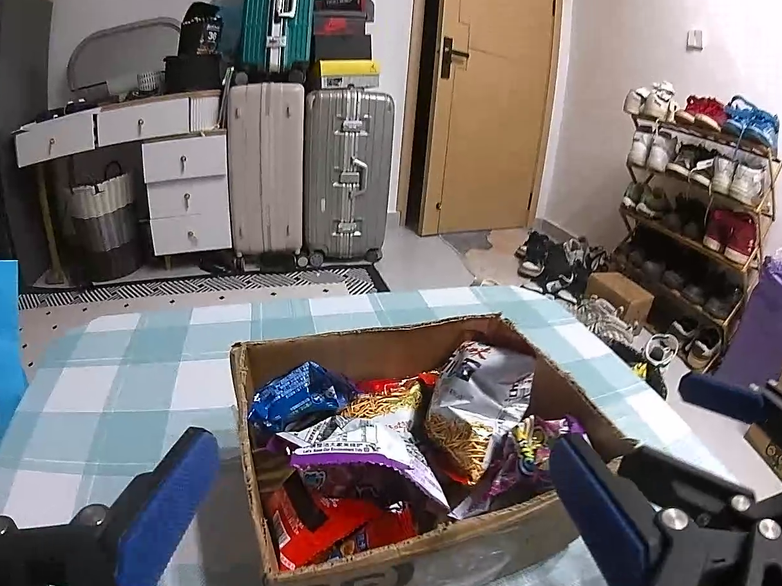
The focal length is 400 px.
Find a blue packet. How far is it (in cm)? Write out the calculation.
Position in the image: (299, 397)
Endpoints: (285, 374), (312, 424)
Span in pixels = sqrt((312 - 285)**2 + (424 - 374)**2) = 57 px
Real span ~ 4.2 cm
Distance = focal length * real span / span in pixels = 400 * 4.2 / 57 = 29.5 cm
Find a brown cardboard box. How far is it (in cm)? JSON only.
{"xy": [395, 577], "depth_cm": 17.8}
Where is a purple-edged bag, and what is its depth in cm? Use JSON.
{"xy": [363, 455], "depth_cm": 21.2}
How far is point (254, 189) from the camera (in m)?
1.86
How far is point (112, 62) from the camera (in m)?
1.42
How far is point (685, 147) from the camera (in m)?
1.42
